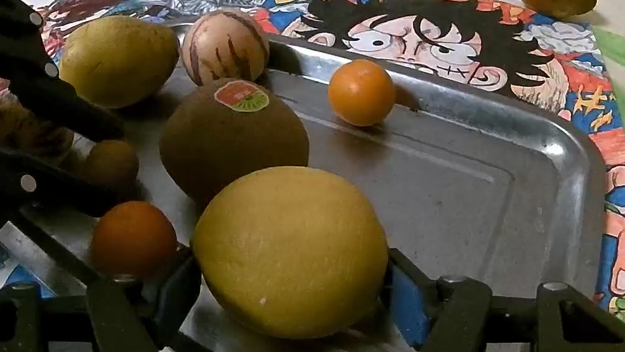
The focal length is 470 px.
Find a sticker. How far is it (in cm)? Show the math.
Location: (243, 96)
Edge pixels: (218, 89), (267, 105)
Span in the image = √((267 - 218)² + (105 - 89)²) = 52 px
Real span ≈ 2.1 cm
Distance from the camera = focal length · real span / span in the image = 470 · 2.1 / 52 = 19.0 cm
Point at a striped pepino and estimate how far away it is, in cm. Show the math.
Location: (225, 45)
Edge pixels: (181, 49), (267, 43)
Span in the image = √((267 - 181)² + (49 - 43)²) = 86 px
Real span ≈ 4.9 cm
Distance from the camera = focal length · real span / span in the image = 470 · 4.9 / 86 = 26.8 cm
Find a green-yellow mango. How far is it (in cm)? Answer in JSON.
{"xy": [115, 60], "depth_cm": 23.6}
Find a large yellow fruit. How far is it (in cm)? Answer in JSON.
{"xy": [292, 250], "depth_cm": 11.8}
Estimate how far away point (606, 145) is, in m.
0.210
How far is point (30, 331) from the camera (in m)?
0.067
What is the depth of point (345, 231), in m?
0.122
